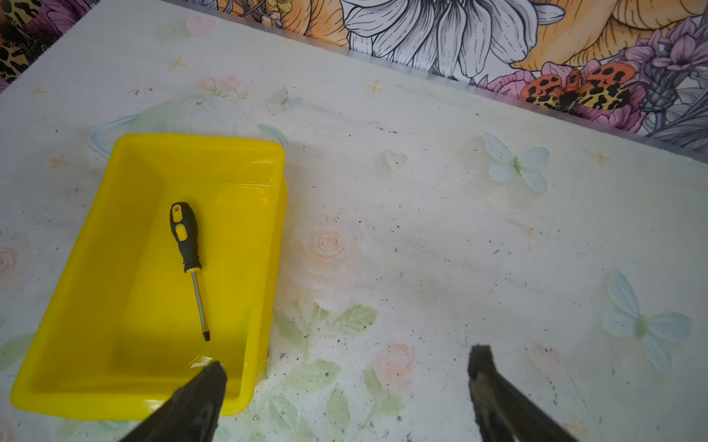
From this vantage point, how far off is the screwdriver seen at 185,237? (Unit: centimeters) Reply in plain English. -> About 28.3 cm from the camera.
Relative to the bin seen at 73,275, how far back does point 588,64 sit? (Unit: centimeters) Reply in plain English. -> Roughly 15.5 cm farther from the camera.
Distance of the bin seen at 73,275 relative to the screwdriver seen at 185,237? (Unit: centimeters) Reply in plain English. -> That's roughly 9.2 cm.
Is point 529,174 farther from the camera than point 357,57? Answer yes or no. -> no
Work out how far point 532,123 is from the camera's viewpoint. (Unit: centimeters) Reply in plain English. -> About 40.2 cm.
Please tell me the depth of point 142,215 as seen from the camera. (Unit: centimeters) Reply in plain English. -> Looks like 29.0 cm.
